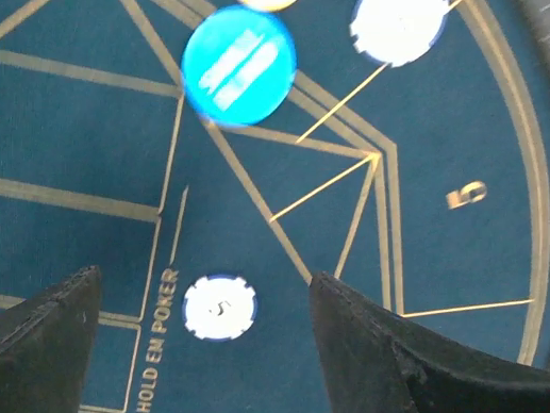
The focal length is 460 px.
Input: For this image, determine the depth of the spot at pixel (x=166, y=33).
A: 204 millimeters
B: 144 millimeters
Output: A
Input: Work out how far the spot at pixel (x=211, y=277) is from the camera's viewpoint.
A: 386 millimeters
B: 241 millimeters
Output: B
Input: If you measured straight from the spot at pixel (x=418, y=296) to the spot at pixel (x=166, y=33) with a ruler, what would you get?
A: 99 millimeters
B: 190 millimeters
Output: B
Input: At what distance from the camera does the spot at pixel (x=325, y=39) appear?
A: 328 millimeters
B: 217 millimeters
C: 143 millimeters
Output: B
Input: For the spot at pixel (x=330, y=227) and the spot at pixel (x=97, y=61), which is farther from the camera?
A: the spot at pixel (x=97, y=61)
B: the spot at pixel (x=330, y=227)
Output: B
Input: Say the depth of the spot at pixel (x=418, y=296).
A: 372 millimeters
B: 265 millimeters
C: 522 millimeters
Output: B
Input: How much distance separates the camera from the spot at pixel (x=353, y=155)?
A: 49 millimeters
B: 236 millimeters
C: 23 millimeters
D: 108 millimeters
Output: B
